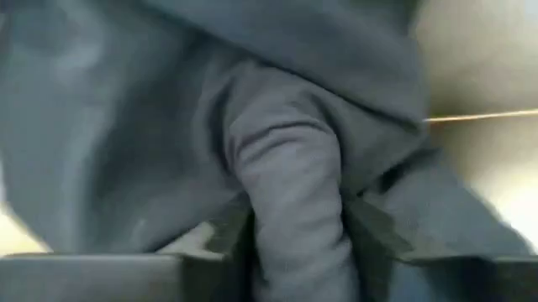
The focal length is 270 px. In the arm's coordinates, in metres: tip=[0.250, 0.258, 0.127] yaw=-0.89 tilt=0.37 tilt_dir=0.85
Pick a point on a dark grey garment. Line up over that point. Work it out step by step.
Dark grey garment: pixel (290, 227)
Going straight down, the gripper lands at: (296, 201)
Offset right in the image: about -0.003 m
Offset up in the image: about -0.002 m
Image right, in the arm's axes = (cos(yaw), sin(yaw)) = (cos(-0.89), sin(-0.89)) = (0.629, -0.777)
Image up, in the arm's axes = (-sin(yaw), cos(yaw)) = (0.777, 0.629)
Move = offset right * image right + offset up * image up = -0.003 * (0.629, -0.777) + (-0.002) * (0.777, 0.629) = (-0.003, 0.001) m
New position = tip + move = (0.250, 0.258) + (-0.003, 0.001) = (0.247, 0.259) m
Distance to move = sqrt((-0.003)^2 + 0.001^2) = 0.003 m
Lined up before moving (within 0.02 m)? 0.003 < 0.02, so yes
